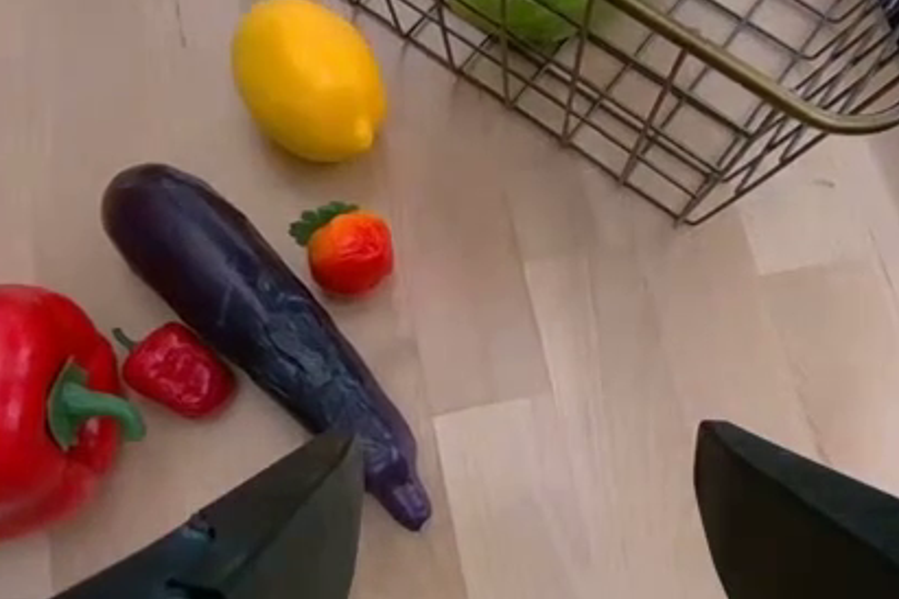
Between the small strawberry located at (344,250) and the small red chili located at (176,370), which would max() with key set to pixel x return, the small strawberry located at (344,250) or the small red chili located at (176,370)?
the small strawberry
Seen from the camera, does reaching the small strawberry located at (344,250) from its left put the hand between the small red chili located at (176,370) and the small strawberry located at (344,250)?
yes
Using top-left origin pixel coordinates, which of the yellow lemon or the purple eggplant has the maximum vertical coordinate?
the purple eggplant
